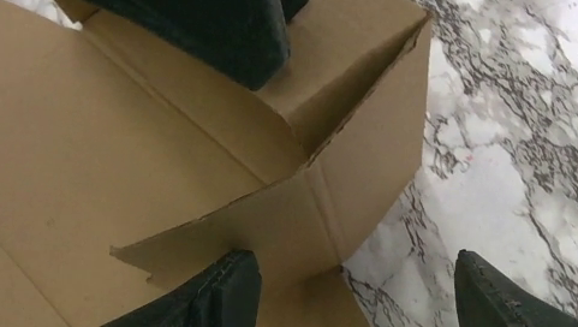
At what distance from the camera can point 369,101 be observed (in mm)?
133

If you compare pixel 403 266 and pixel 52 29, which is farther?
pixel 52 29

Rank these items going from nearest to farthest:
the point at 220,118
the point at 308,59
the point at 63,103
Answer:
the point at 308,59 < the point at 220,118 < the point at 63,103

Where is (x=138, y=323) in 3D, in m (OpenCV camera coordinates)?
(-0.026, 0.028, 0.096)

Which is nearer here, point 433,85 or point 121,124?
point 433,85

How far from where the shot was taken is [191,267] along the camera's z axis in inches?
6.25

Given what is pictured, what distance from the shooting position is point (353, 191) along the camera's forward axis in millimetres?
160

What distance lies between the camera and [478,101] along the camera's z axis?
218 mm

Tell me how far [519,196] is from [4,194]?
8.69 inches

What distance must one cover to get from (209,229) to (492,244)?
11.1 centimetres

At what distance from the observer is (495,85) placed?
21.9 centimetres

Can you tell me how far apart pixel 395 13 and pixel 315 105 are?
0.107ft

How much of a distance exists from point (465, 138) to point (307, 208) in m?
0.099

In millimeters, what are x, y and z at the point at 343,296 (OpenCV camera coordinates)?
(21, 50, 193)

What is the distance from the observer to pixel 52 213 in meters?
0.239

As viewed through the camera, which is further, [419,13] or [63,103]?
[63,103]

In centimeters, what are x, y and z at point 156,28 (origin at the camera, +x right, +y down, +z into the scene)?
(-2.4, -2.6, 10.6)

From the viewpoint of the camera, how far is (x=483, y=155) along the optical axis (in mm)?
207

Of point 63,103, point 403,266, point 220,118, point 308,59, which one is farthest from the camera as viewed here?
point 63,103

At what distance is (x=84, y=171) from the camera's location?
0.245 metres

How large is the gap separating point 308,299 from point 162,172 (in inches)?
3.43

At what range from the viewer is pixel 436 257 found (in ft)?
0.633
